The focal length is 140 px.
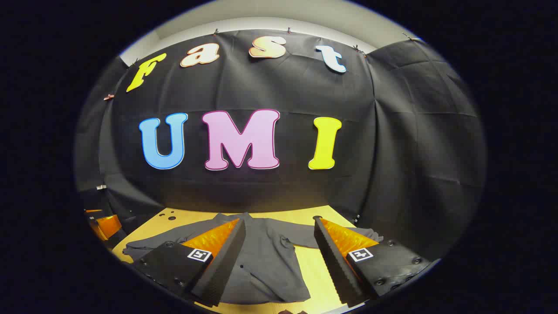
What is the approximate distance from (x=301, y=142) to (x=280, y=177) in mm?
232

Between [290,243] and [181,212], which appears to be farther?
[181,212]

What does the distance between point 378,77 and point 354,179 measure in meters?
0.931

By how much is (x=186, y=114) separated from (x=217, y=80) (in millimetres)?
243

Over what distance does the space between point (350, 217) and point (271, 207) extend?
648 mm

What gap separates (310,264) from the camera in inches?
13.45

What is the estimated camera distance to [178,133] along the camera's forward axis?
0.548 meters

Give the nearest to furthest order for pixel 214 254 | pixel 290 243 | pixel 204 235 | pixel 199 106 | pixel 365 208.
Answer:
pixel 214 254 → pixel 204 235 → pixel 290 243 → pixel 199 106 → pixel 365 208

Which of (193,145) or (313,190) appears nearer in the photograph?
(193,145)

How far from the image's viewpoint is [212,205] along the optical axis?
2.251ft

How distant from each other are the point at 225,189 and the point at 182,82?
703 mm

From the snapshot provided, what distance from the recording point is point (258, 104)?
619 millimetres

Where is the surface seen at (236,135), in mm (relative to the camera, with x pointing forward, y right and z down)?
(625, -204, -133)

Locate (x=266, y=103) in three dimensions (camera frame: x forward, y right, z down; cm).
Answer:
(62.6, -6.6, -31.8)

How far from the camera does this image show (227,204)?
70.1 cm

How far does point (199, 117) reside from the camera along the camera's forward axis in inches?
22.21

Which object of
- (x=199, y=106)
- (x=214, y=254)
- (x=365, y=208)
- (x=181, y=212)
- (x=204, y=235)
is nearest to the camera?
(x=214, y=254)

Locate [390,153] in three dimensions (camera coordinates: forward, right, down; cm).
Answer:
(72.8, 74.5, -5.5)

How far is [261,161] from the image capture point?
68.0 cm

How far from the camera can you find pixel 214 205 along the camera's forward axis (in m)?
0.687

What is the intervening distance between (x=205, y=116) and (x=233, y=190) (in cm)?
44.3

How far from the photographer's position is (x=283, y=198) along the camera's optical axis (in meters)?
0.761
